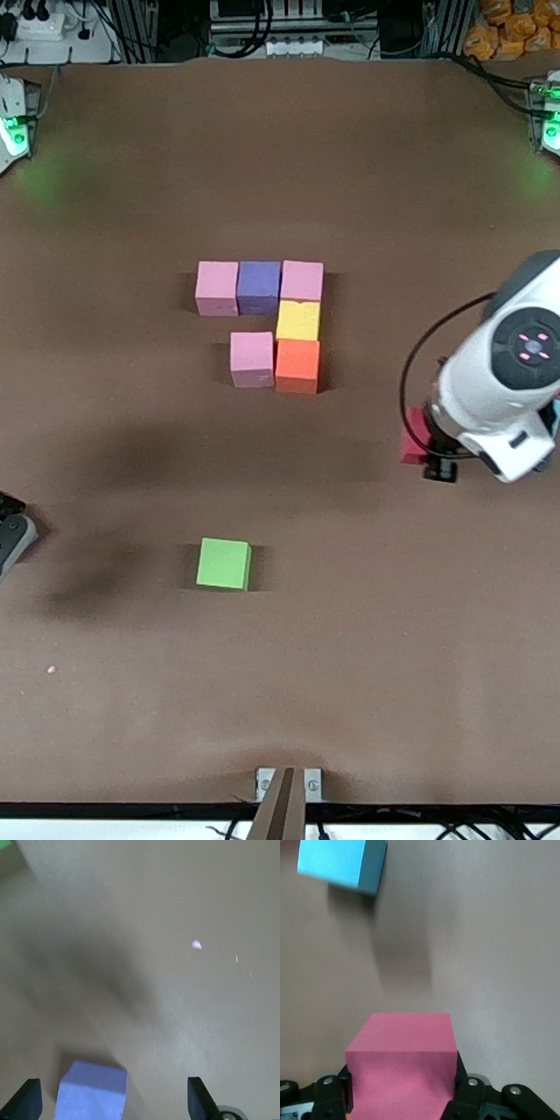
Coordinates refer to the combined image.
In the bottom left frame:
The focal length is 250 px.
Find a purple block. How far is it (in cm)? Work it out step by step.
Location: (90, 1107)
Edge pixels: (56, 1100), (122, 1113)
Size in the image = sqrt((122 - 56)^2 + (1113 - 1100)^2) = 67 px
Physical size ≈ 6.1 cm
Distance = focal length * physical size / size in the image = 250 * 6.1 / 67 = 22.8 cm
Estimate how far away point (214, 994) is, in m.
0.271
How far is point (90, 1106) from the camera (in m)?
0.224
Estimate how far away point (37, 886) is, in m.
0.265
